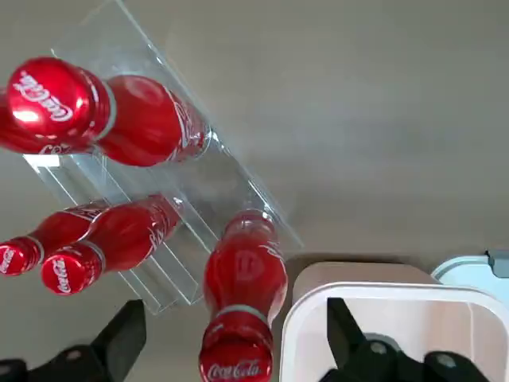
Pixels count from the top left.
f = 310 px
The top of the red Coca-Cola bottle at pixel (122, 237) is 27.0 cm above the tabletop.
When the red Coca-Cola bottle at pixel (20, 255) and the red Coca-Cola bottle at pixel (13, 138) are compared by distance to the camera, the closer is the red Coca-Cola bottle at pixel (13, 138).
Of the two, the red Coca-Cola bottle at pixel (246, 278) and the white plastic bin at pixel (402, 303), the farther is the white plastic bin.
